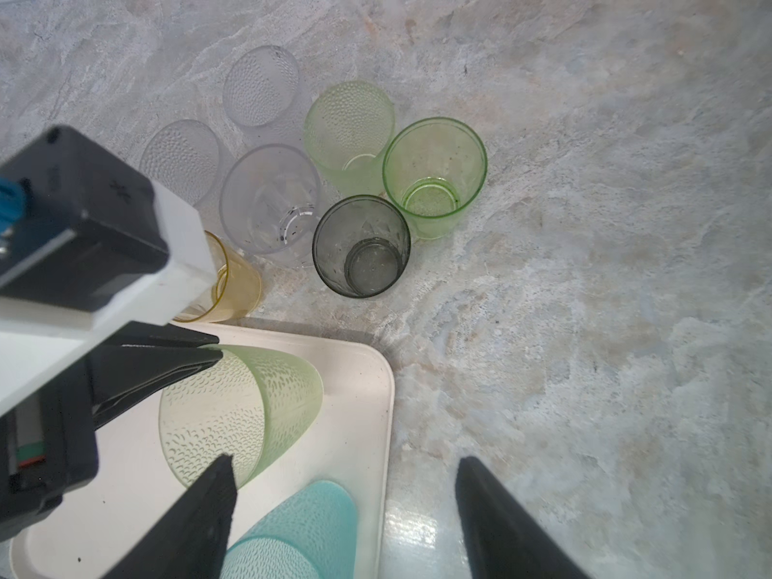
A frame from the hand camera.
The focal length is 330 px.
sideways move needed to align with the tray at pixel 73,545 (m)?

0.280 metres left to line up with the tray at pixel 73,545.

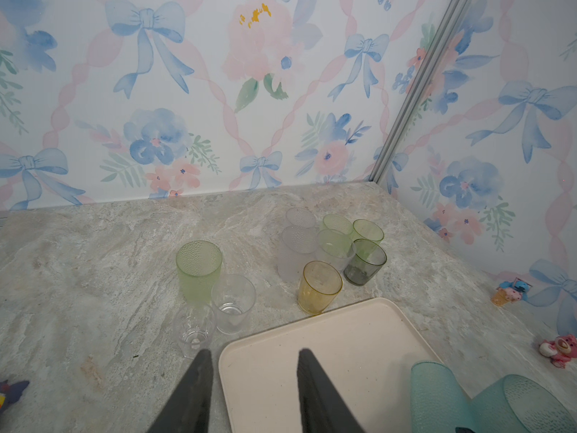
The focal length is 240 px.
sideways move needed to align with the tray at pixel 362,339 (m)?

0.201 metres right to line up with the tray at pixel 362,339.

